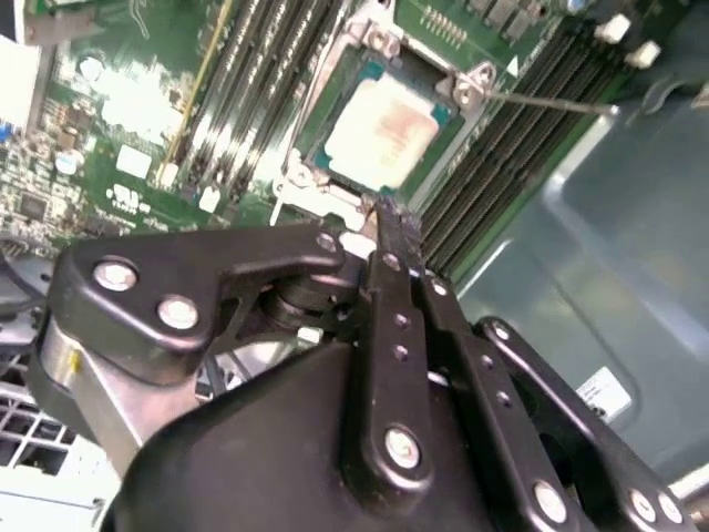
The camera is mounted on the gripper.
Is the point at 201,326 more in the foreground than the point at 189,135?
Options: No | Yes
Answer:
Yes
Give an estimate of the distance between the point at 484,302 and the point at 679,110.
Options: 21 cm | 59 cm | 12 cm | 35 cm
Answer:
12 cm
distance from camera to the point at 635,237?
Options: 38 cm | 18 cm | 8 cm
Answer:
18 cm
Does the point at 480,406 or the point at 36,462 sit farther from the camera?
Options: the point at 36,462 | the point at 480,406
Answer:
the point at 36,462
